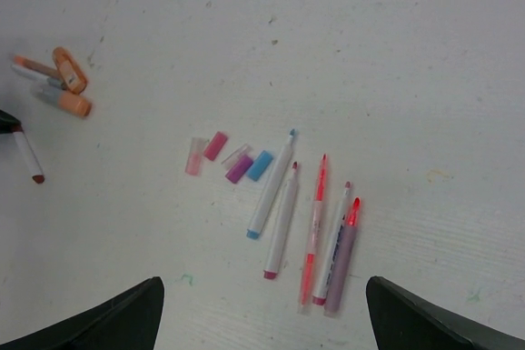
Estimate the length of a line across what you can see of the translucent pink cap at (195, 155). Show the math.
Physical span ≈ 4.1 cm
Edges: (192, 175), (199, 138)
Apparent span = √((199 - 192)² + (175 - 138)²) = 38 px
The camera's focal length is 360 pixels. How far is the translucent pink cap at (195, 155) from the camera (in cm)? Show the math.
Distance = focal length · physical span / apparent span = 360 · 4.1 / 38 = 38.8 cm
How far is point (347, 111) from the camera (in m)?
0.333
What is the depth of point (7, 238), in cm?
47.8
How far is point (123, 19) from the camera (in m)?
0.462
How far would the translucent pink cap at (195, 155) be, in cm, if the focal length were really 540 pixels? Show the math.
Distance = focal length · physical span / apparent span = 540 · 4.1 / 38 = 58.3 cm
